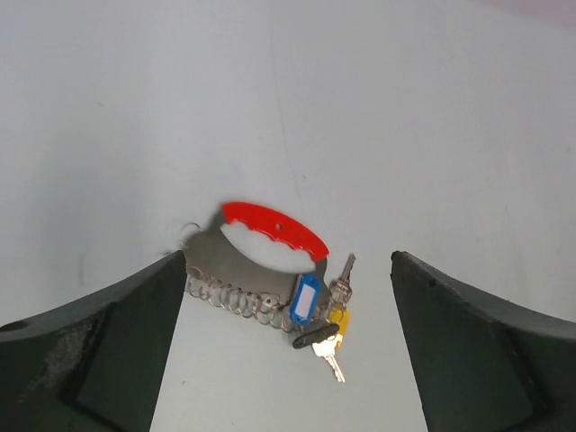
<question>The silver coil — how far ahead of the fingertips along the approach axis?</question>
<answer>7.0 centimetres.</answer>
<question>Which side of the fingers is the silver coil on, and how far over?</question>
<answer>Left 2.5 centimetres.</answer>
